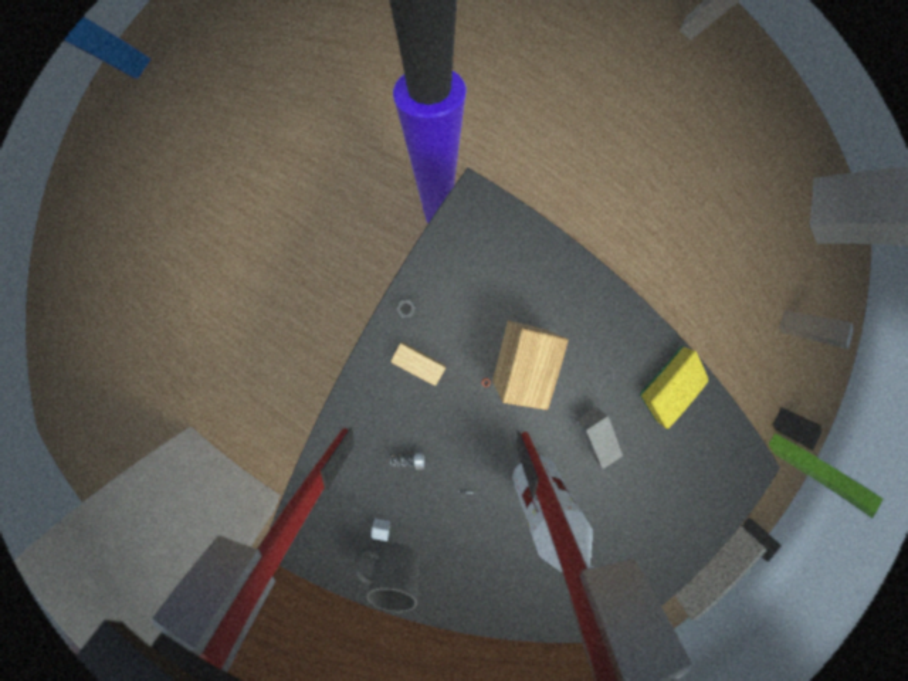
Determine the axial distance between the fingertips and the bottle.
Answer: 124 mm
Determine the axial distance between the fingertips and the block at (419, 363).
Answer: 214 mm
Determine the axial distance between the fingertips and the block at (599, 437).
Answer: 202 mm
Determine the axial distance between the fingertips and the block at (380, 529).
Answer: 200 mm
